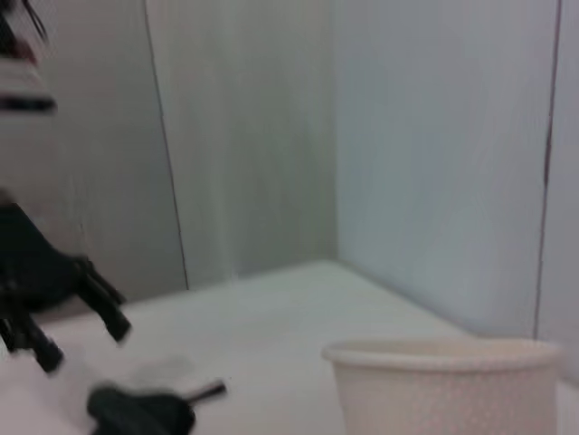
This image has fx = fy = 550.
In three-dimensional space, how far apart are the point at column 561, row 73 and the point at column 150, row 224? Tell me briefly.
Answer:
Approximately 149 cm.
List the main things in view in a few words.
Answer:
White cup, dark object, black robotic hand, pale walls
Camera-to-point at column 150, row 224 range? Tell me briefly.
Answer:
Somewhere near 179 cm.
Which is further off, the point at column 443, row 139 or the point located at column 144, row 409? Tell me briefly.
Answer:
The point at column 443, row 139 is further.
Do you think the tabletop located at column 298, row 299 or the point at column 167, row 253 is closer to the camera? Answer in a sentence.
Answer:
The nearer one is the tabletop located at column 298, row 299.
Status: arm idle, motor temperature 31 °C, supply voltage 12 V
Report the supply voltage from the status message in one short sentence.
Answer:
The supply voltage is 12 V.
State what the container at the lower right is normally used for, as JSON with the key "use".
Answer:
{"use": "holding drinks"}
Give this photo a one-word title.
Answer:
Workspace
